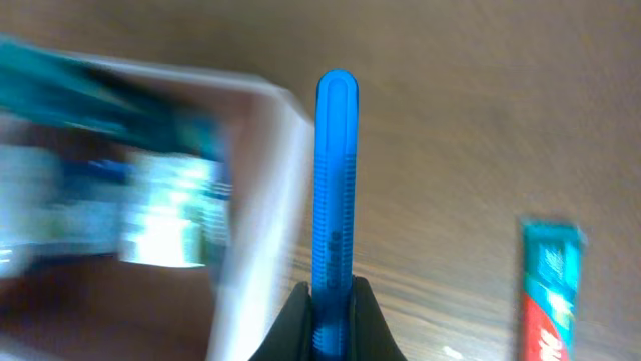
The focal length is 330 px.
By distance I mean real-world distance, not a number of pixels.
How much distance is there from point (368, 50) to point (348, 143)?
0.683ft

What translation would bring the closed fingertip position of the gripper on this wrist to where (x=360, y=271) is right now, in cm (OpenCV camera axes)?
(3.2, 3.4, 15.1)

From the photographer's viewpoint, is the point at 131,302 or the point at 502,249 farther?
the point at 131,302

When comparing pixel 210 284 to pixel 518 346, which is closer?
pixel 518 346

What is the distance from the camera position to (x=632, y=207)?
8.53 inches

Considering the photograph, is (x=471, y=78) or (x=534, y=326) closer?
(x=534, y=326)

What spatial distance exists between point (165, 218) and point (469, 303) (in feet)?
0.765

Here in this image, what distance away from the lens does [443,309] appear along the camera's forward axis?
233mm

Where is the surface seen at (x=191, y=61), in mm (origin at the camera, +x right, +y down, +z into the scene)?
(-112, -105, 289)

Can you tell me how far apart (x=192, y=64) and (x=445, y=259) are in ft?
0.868

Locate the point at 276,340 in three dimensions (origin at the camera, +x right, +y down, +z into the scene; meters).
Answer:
(-0.008, 0.031, 0.062)

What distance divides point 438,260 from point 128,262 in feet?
0.841

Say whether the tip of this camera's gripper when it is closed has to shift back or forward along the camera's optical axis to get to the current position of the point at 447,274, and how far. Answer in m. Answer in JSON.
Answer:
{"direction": "forward", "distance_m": 0.139}

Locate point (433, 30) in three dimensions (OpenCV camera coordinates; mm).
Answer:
(90, -116, 253)

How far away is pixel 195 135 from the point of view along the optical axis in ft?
0.871

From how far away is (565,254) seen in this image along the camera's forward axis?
211 millimetres

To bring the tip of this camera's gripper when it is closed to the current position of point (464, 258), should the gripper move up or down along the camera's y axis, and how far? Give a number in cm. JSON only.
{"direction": "down", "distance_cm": 2.2}

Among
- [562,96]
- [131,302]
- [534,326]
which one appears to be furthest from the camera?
[131,302]

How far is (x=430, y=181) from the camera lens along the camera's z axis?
0.243 metres

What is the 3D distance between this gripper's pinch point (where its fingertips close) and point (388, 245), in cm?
15.9

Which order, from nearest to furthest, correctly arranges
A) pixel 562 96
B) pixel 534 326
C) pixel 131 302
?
pixel 534 326, pixel 562 96, pixel 131 302

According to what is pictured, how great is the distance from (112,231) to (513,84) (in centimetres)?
32.7

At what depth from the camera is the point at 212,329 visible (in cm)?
26.1

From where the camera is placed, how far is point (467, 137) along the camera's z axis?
0.790 feet

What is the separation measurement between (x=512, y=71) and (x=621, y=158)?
93 mm

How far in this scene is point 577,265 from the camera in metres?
0.209

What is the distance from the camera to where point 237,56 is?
0.921ft
